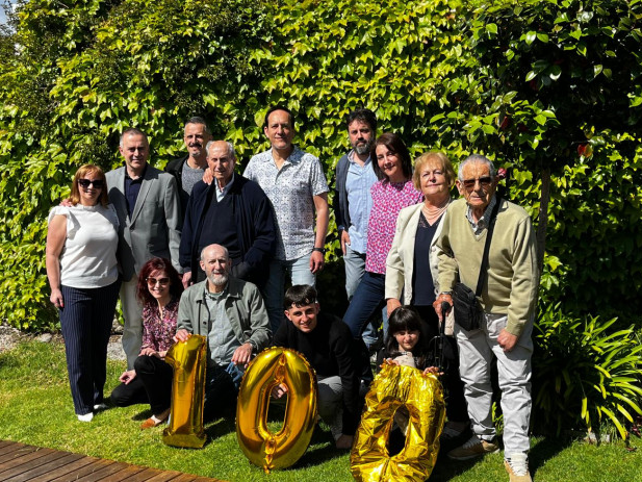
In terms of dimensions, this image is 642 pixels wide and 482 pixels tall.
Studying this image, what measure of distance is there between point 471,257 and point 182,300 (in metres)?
2.00

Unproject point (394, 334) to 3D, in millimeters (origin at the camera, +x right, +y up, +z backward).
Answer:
(438, -555, -4279)

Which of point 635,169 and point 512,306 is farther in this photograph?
point 635,169

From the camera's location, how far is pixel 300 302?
4397mm

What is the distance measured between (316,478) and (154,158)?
3541 mm

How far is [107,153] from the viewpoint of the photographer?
22.0 feet

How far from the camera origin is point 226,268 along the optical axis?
4.74m

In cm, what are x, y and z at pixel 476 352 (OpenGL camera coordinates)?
(91, -65, -421)

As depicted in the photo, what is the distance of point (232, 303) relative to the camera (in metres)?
4.81

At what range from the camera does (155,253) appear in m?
5.34

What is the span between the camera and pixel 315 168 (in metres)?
5.27

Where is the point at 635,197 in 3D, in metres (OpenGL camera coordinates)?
(2.39, 0.33, -5.45)

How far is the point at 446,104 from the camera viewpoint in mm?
5779

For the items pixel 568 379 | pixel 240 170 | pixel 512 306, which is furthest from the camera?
pixel 240 170

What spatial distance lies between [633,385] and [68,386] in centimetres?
425

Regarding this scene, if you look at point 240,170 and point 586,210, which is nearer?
point 586,210

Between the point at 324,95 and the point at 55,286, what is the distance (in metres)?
2.70

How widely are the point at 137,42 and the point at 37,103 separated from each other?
49.6 inches

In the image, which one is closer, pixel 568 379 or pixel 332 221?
pixel 568 379

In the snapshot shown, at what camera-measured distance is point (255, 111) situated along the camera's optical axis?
6470 millimetres

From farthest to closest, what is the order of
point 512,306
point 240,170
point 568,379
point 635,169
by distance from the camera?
1. point 240,170
2. point 635,169
3. point 568,379
4. point 512,306

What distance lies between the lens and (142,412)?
17.1ft

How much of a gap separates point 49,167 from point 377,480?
4.44 m
